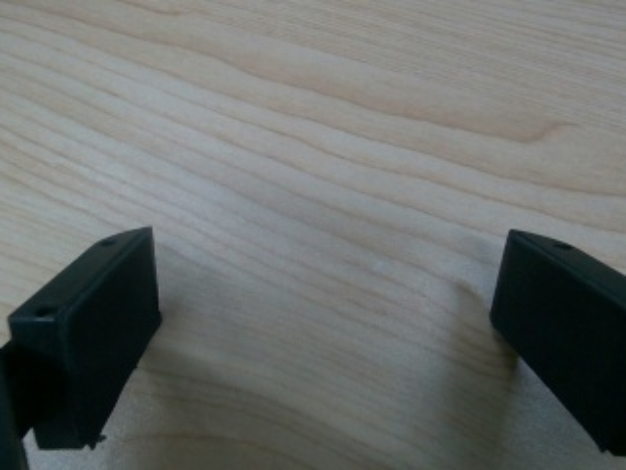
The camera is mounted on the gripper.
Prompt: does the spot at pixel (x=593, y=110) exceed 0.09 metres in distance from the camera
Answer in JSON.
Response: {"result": true}

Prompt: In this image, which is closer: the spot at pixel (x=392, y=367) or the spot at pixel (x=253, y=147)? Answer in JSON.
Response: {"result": "spot at pixel (x=392, y=367)"}

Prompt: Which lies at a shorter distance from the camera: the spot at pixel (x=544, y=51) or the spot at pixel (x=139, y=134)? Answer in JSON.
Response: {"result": "spot at pixel (x=139, y=134)"}

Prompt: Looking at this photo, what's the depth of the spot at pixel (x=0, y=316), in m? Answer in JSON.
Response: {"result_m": 0.099}

